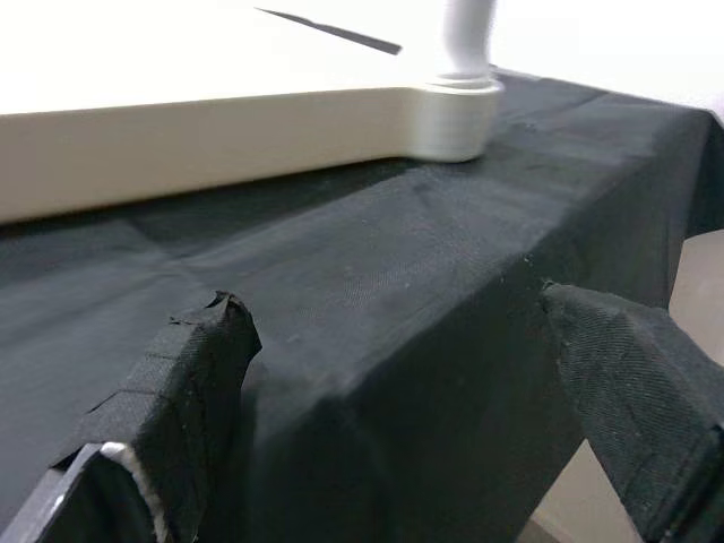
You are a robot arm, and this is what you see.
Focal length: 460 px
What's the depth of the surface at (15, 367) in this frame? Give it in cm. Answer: 10.7 cm
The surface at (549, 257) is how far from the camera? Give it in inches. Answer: 7.3 in
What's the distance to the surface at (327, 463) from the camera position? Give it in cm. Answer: 10.5 cm
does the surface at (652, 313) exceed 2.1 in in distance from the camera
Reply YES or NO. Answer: YES
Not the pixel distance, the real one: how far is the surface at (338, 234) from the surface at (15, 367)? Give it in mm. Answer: 105 mm
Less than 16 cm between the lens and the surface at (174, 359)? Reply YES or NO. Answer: YES
